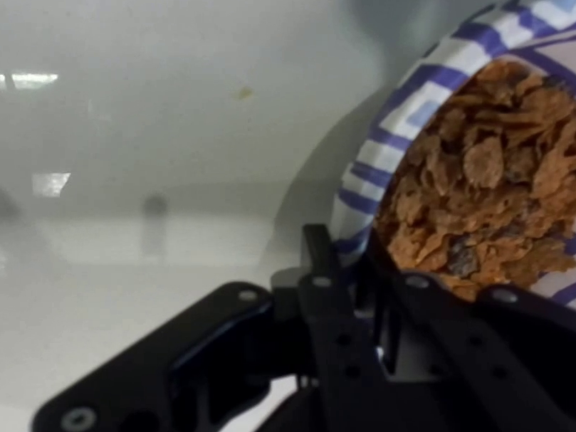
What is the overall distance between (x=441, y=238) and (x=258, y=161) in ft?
0.249

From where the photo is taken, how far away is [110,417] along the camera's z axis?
3.24 inches

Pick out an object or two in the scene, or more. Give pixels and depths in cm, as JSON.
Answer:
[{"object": "cereal flakes", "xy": [493, 182], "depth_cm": 19.7}, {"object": "blue-and-white paper bowl", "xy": [404, 125], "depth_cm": 14.0}]

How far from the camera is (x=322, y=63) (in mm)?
185

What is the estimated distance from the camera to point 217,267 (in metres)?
0.199

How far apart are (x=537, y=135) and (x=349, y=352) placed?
0.450 ft

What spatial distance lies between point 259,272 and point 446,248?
0.073 metres

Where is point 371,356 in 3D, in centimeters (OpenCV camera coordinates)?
(1.5, 2.5, 9.5)

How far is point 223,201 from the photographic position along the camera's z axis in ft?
0.627

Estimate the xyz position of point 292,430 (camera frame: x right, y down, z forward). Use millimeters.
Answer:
(1, 35, 85)

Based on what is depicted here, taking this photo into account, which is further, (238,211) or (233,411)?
(238,211)

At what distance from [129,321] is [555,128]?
6.73 inches

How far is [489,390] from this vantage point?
0.288 feet

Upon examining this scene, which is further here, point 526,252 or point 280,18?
point 526,252

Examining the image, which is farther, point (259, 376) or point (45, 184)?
point (45, 184)

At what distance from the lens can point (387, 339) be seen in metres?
0.137

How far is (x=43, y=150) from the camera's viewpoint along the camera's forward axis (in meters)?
0.168

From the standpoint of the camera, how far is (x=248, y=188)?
192mm
